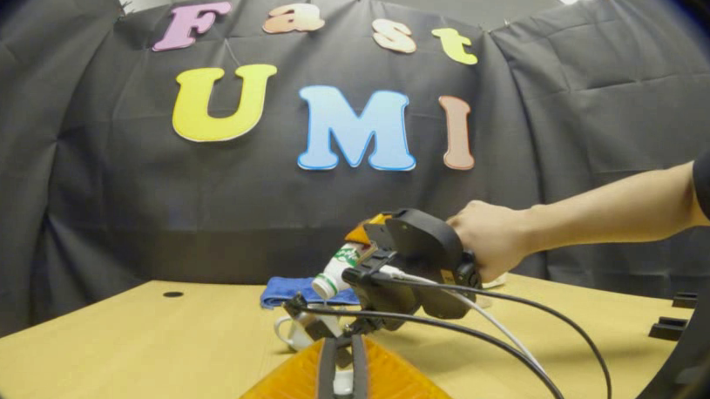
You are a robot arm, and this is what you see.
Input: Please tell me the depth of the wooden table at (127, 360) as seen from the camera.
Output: Roughly 23.6 centimetres.
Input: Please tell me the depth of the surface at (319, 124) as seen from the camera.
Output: Roughly 86.4 centimetres.
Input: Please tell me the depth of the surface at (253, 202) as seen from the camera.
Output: Roughly 78.9 centimetres.
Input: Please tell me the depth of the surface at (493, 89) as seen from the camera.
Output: Roughly 104.0 centimetres.
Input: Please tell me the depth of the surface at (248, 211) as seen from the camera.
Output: Roughly 78.3 centimetres.
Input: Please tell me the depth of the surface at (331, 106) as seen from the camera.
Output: Roughly 88.3 centimetres.
